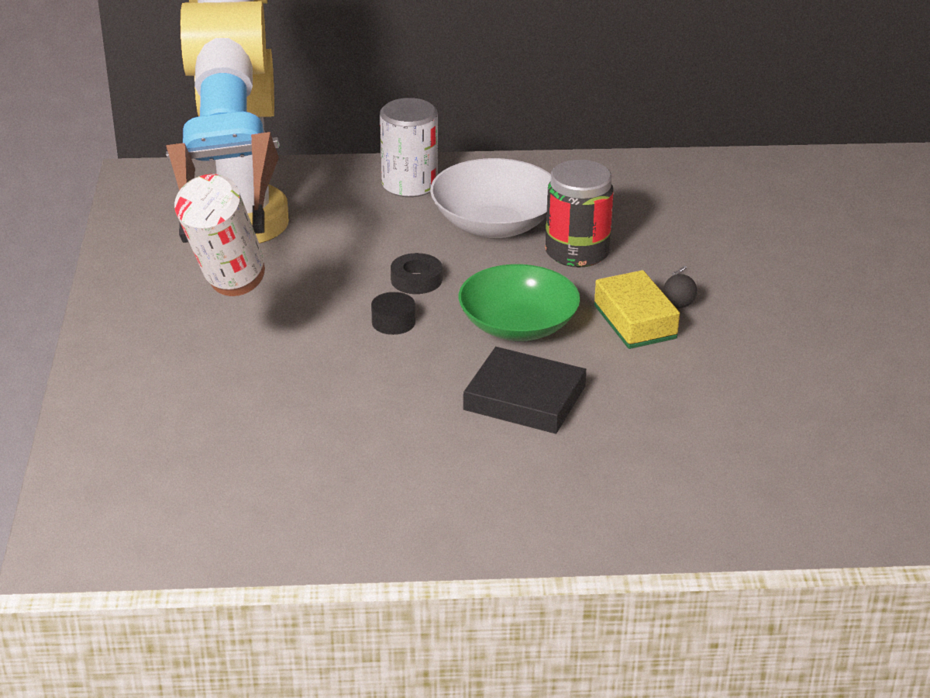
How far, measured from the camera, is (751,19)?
240.7cm

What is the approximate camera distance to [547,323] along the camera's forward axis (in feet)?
6.440

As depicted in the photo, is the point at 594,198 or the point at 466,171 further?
the point at 466,171

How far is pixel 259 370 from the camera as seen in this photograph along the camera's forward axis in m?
1.890

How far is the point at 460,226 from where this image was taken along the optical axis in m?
2.095

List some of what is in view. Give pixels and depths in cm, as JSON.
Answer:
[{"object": "bowl", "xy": [492, 196], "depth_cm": 219.0}, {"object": "box", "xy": [525, 389], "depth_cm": 182.1}]

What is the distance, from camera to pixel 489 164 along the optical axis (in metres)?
2.193

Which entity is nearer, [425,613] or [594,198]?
[425,613]

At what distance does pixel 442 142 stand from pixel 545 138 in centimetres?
15.2

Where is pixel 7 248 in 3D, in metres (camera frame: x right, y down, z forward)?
(-1.016, -0.223, 3.760)

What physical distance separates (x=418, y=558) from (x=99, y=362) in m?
0.486

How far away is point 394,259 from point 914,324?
617 mm

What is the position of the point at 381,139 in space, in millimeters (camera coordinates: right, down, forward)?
(-107, -269, 2180)

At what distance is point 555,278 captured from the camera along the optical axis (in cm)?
198.9

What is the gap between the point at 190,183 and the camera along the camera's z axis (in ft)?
5.636

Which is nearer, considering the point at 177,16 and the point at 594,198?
the point at 594,198

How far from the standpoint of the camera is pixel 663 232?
7.013 ft

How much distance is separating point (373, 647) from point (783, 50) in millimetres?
1399
